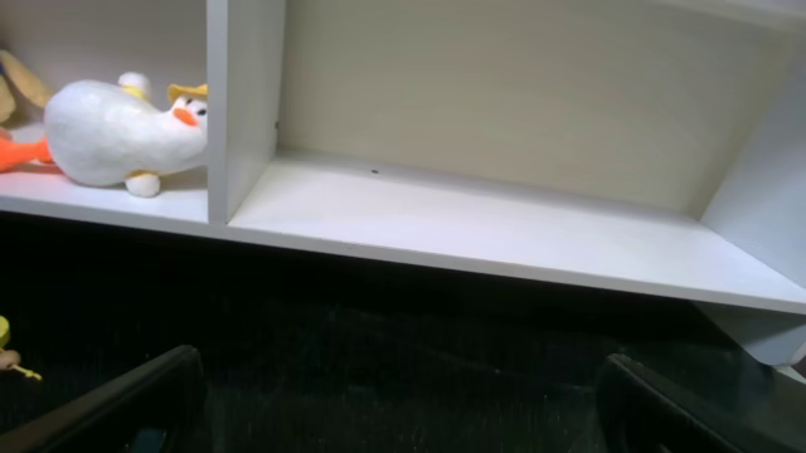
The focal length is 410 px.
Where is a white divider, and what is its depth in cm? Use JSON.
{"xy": [246, 107], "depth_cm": 30.4}
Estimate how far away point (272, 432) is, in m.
0.254
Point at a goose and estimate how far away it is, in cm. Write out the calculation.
Location: (120, 132)
Edge pixels: (95, 185), (113, 85)
Size in the image = √((113 - 95)² + (185 - 85)²) = 102 px
Physical size ≈ 7.2 cm
Distance = focal length · physical size / size in the image = 410 · 7.2 / 102 = 28.9 cm
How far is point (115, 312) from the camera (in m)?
0.310
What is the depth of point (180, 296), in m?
0.338
